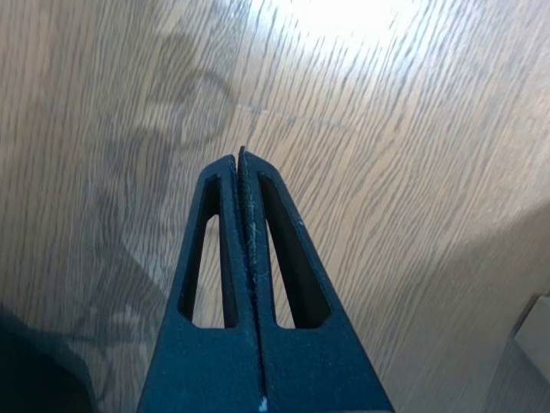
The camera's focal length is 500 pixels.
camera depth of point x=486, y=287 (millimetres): 532
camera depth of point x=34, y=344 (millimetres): 536
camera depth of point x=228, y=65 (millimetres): 441
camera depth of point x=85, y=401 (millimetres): 508
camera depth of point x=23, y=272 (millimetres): 501
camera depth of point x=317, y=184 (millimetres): 490
